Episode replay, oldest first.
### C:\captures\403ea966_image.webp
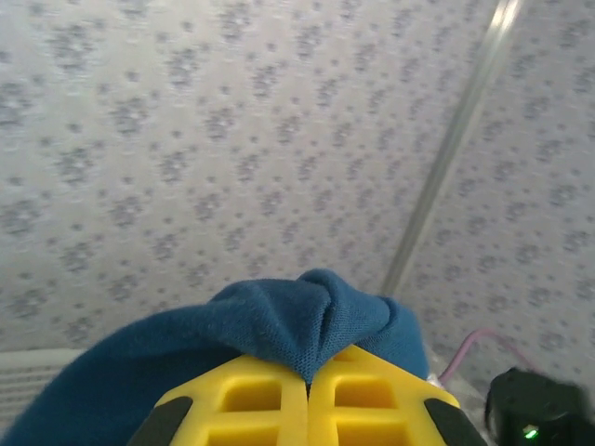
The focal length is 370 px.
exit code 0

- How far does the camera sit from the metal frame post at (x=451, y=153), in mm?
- Approx. 813 mm
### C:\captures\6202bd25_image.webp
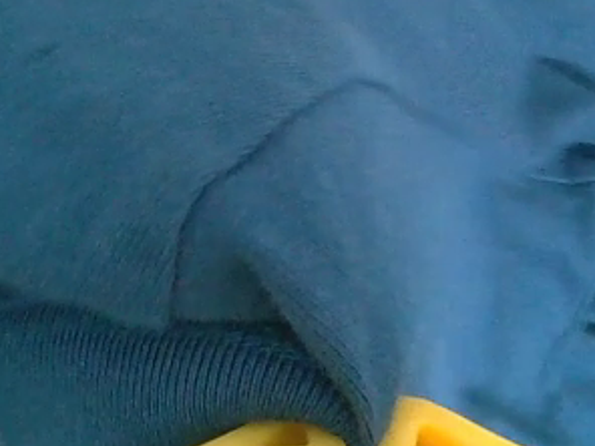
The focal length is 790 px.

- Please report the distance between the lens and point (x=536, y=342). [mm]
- Approx. 256 mm
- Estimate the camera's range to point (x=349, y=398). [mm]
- Approx. 81 mm
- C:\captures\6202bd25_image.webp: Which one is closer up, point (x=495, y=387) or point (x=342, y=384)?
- Point (x=342, y=384)
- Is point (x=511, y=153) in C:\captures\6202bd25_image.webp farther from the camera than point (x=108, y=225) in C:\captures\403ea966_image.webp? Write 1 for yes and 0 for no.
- 0
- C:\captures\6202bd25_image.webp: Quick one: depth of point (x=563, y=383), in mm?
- Approx. 266 mm
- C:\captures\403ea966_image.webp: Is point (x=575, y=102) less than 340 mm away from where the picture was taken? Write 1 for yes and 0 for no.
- 0
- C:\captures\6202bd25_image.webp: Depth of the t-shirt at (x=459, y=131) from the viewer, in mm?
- Approx. 230 mm
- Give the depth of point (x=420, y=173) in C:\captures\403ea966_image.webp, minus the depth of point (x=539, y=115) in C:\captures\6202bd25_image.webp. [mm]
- 592 mm
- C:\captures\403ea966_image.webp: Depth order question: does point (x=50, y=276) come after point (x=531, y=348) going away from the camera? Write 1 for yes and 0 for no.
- 0
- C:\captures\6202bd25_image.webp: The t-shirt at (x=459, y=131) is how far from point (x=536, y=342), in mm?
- Approx. 77 mm
